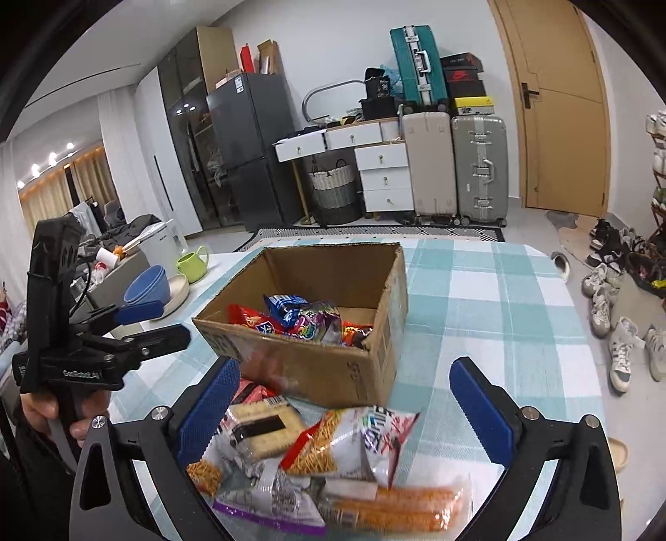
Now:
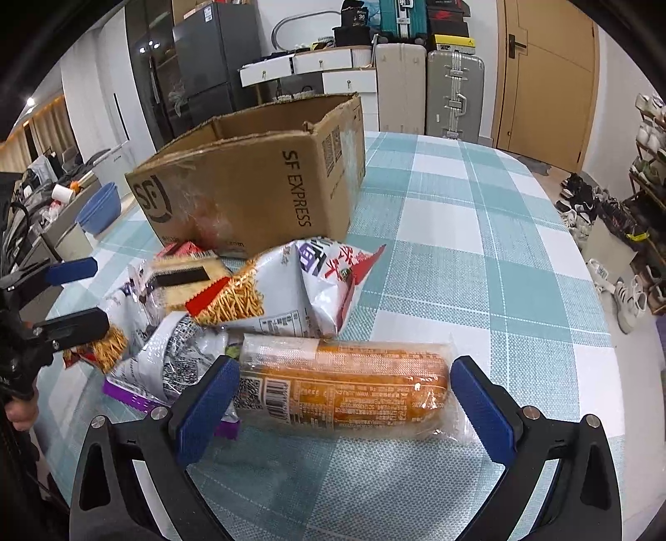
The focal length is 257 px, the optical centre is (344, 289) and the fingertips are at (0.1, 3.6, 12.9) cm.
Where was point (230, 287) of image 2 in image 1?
[313, 454]
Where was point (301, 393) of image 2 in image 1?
[364, 518]
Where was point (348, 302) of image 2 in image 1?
[396, 463]
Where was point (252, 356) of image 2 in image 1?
[331, 495]
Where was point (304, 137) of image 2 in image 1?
[364, 357]
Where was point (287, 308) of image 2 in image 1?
[354, 466]
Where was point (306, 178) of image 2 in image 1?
[364, 377]
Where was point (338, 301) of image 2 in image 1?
[389, 466]
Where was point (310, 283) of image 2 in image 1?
[371, 457]
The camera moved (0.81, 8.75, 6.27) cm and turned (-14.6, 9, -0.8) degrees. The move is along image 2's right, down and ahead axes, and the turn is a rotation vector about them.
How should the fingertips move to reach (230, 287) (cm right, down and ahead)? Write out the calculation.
In image 1: (313, 454)
Lens distortion: too large to triangulate
Depth by eye ≈ 13.3 cm
Right of the camera ≈ -6.4 cm
Down from the camera ≈ -0.1 cm
Offset = (right, down, depth) − fingertips = (-6.4, -0.1, 13.3) − (0.1, 3.6, 12.9) = (-6.5, -3.7, 0.4) cm
Would closing now pinch that exact spot? no
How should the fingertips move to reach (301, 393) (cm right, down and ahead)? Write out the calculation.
In image 1: (364, 518)
Lens distortion: too large to triangulate
Depth by eye ≈ 11.6 cm
Right of the camera ≈ -2.1 cm
Down from the camera ≈ 5.0 cm
Offset = (right, down, depth) − fingertips = (-2.1, 5.0, 11.6) − (0.1, 3.6, 12.9) = (-2.2, 1.4, -1.3) cm
Would closing now pinch that exact spot? maybe
